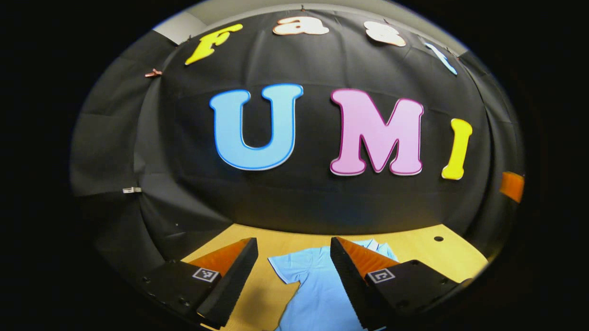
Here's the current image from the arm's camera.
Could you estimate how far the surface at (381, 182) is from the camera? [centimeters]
~47.2 centimeters
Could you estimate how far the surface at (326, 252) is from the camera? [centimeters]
~49.1 centimeters
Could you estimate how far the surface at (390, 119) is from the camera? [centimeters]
~41.5 centimeters
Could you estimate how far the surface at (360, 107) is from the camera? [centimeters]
~42.4 centimeters
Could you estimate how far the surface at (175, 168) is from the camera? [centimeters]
~52.7 centimeters
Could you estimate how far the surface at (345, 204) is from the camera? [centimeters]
~52.4 centimeters
